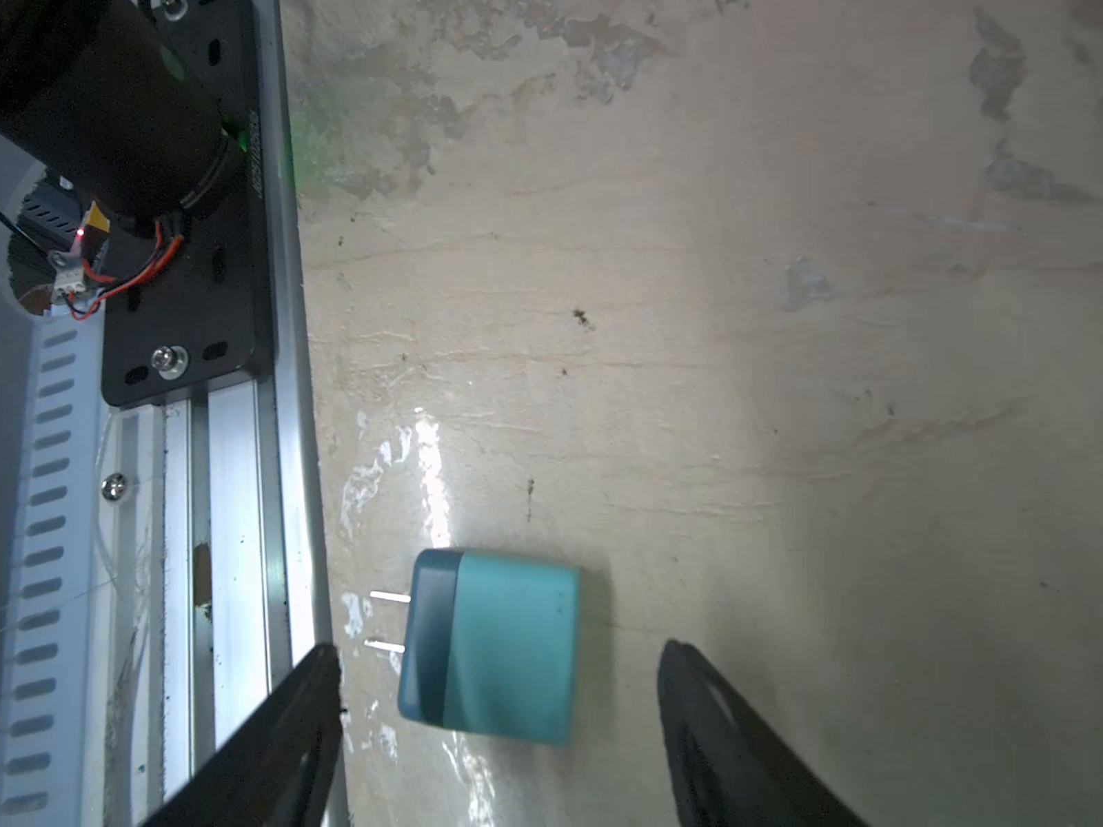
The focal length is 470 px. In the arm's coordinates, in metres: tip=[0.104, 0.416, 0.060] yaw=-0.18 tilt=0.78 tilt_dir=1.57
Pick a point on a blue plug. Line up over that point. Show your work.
Blue plug: pixel (493, 644)
Going straight down, the gripper lands at: (521, 653)
Error right in the picture: about -0.007 m
Error up in the picture: about 0.002 m
Picture right, in the arm's axes = (cos(yaw), sin(yaw)) = (cos(-0.18), sin(-0.18)) = (0.984, -0.179)
Picture up, in the arm's axes = (-sin(yaw), cos(yaw)) = (0.179, 0.984)
Move = error right * picture right + error up * picture up = -0.007 * (0.984, -0.179) + 0.002 * (0.179, 0.984) = (-0.007, 0.003) m
Goal = tip + move = (0.104, 0.416) + (-0.007, 0.003) = (0.097, 0.419) m
Distance to move = sqrt((-0.007)^2 + 0.003^2) = 0.008 m
Lined up already (within 0.02 m)? 0.008 < 0.02, so yes
